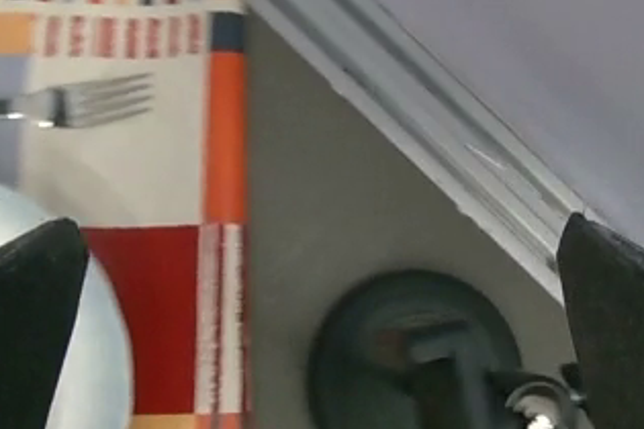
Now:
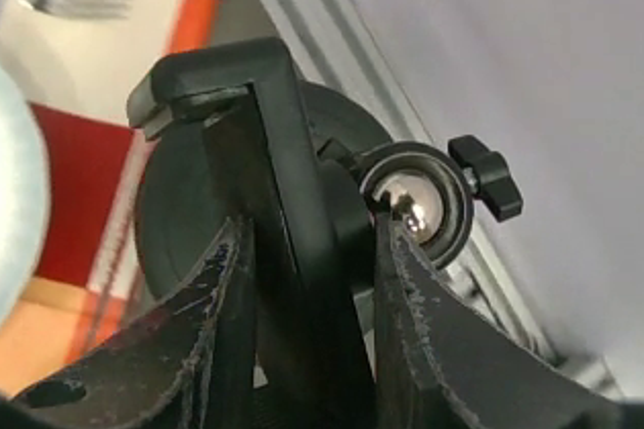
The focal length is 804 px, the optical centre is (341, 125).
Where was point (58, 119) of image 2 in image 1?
[112, 238]
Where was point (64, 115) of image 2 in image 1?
[118, 231]
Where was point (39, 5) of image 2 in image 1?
[60, 121]
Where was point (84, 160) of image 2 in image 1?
[152, 274]
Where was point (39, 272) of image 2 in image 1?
[138, 410]
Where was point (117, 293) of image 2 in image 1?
[228, 408]
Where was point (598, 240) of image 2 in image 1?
out of view
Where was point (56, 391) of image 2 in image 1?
on the gripper
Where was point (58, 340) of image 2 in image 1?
out of view
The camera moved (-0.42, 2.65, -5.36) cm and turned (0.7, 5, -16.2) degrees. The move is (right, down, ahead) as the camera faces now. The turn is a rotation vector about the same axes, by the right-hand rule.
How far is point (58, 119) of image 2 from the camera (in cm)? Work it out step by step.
Same point in image 1: (112, 238)
Lens distortion: small
Corrected for the turn = (112, 238) rotated by (-0.7, -5, 16.2) degrees = (10, 171)
Shift in y = 171 - 119 = 52 px
Pixels from centre = 171 - 125 = 46 px
Depth = (focal length × move down - pixels from centre × move ahead) / shift = (804 × 2.65 - 46 × (-5.36)) / 52 = (2130.6 - (-246.56)) / 52 = 2377.16 / 52 = 45.7 cm
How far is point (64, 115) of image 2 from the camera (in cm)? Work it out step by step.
Same point in image 1: (118, 231)
Lens distortion: small
Corrected for the turn = (118, 231) rotated by (-0.7, -5, 16.2) degrees = (18, 166)
Shift in y = 166 - 115 = 51 px
Pixels from centre = 166 - 125 = 41 px
Depth = (focal length × move down - pixels from centre × move ahead) / shift = (804 × 2.65 - 41 × (-5.36)) / 51 = (2130.6 - (-219.76)) / 51 = 2350.36 / 51 = 46.1 cm
